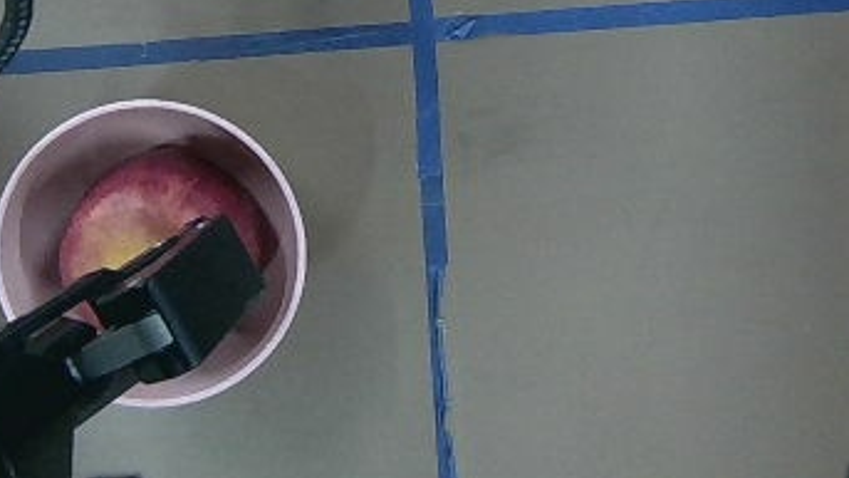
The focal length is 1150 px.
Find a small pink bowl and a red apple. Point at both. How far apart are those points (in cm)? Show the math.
Small pink bowl: at (60, 167), depth ≈ 46.1 cm
Red apple: at (164, 189), depth ≈ 44.8 cm
Offset across the image ≈ 4.5 cm
Depth offset = 46.1 - 44.8 = 1.3 cm
Straight-line distance = √(offset across the image² + depth offset²) = √(4.5² + 1.3²) = 4.7 cm
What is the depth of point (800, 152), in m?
0.493
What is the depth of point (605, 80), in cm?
49.0
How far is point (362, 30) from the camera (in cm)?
48.7
